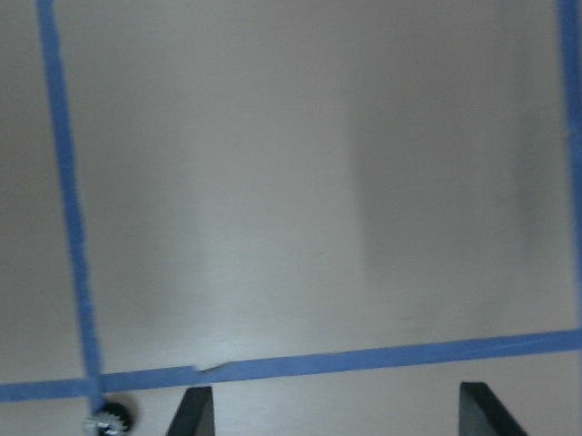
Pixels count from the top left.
The actual distance between the point at column 270, row 268 and the point at column 115, row 400 is close to 0.109 meters.
Straight-line distance, the point at column 46, row 238 to the point at column 177, row 166: 0.080 meters.
distance from the point at column 229, row 184 to the point at column 556, row 276 is roughly 0.161 meters
The point at column 100, row 324 sits 0.268 meters from the camera.
The point at column 46, row 238 appears at a camera distance of 0.268 meters.
The range from the camera to the point at column 556, row 276 is 0.240 meters.
